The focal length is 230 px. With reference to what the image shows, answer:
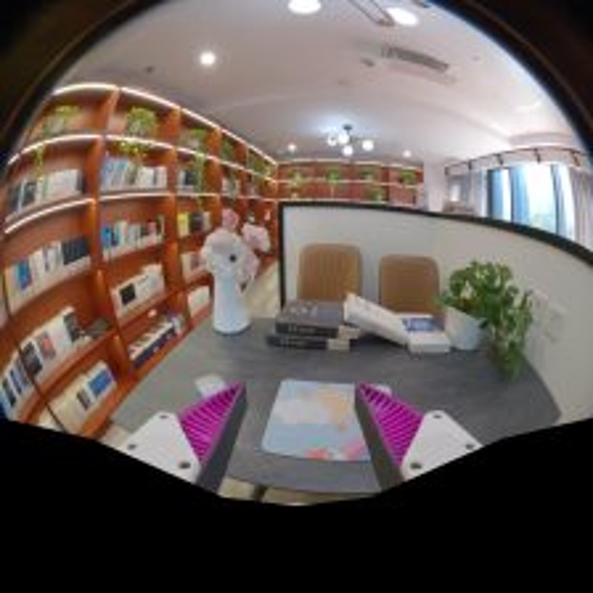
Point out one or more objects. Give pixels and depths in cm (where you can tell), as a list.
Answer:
- table [504,398]
- plant [491,300]: 43.0 cm
- open book [398,324]: 68.1 cm
- flat pale mat [313,416]: 41.1 cm

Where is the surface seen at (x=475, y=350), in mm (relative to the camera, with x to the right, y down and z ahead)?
(573, 177, 561)

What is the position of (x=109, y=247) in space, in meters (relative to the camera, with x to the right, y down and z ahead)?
(-1.260, -0.325, 1.137)

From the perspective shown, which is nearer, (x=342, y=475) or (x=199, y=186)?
(x=342, y=475)

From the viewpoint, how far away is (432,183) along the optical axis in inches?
144.87

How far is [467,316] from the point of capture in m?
0.529

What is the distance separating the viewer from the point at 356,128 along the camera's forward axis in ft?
7.996

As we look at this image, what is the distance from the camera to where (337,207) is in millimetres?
1513

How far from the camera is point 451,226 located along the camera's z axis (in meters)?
1.138

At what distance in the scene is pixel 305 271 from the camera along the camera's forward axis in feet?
4.985

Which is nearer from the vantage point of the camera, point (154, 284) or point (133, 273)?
point (133, 273)

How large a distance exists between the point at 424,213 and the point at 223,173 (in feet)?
8.173

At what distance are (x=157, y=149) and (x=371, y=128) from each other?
8.521 ft

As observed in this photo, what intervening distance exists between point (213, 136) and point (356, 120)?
1743 millimetres

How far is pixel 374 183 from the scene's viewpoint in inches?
163.75

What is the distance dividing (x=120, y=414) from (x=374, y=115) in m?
3.066

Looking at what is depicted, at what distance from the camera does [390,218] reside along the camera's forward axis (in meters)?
1.466

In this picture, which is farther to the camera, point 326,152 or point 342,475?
point 326,152
